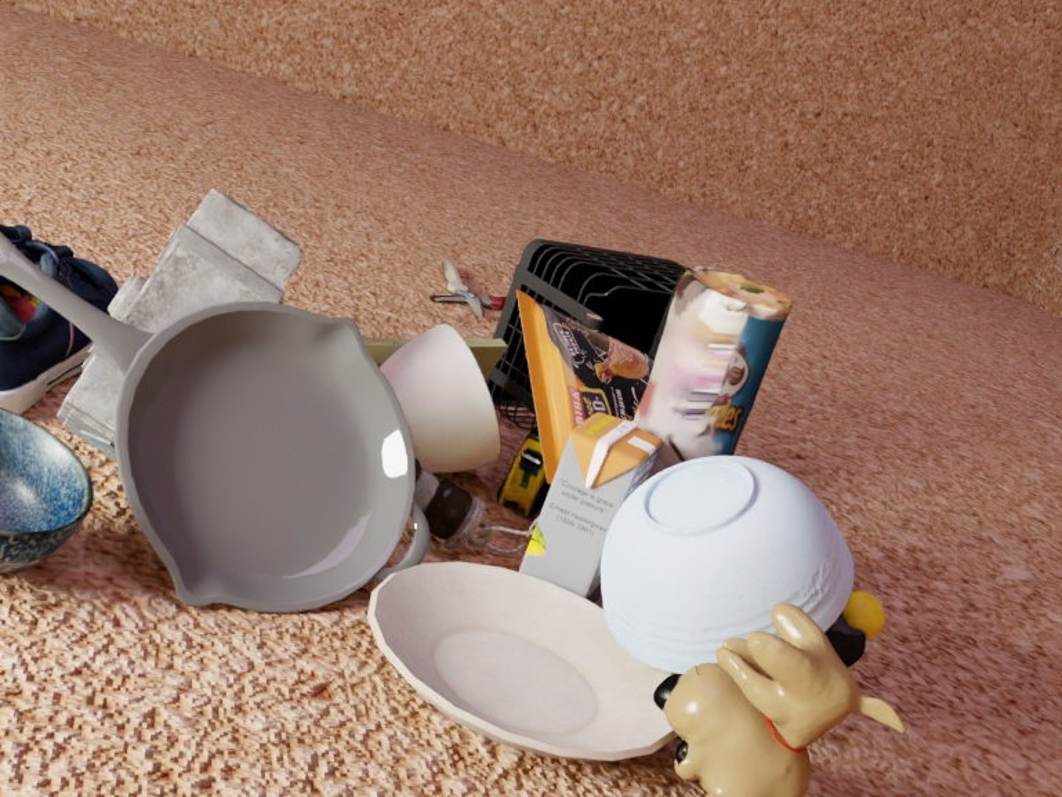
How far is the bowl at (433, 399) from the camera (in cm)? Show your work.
Edge pixels: (419, 334), (472, 470)
Actual size ≈ 11.2 cm
Size in pixels = √((472 - 419)² + (470 - 334)²) = 146 px
Focal length ≈ 1270 px
Distance from the camera = focal length × actual size / size in pixels = 1270 × 11.2 / 146 = 97.4 cm
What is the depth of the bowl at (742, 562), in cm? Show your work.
Edge pixels: (600, 564), (854, 564)
Actual size ≈ 15.0 cm
Size in pixels = 854 - 600 = 254 px
Distance from the camera = focal length × actual size / size in pixels = 1270 × 15.0 / 254 = 75.0 cm
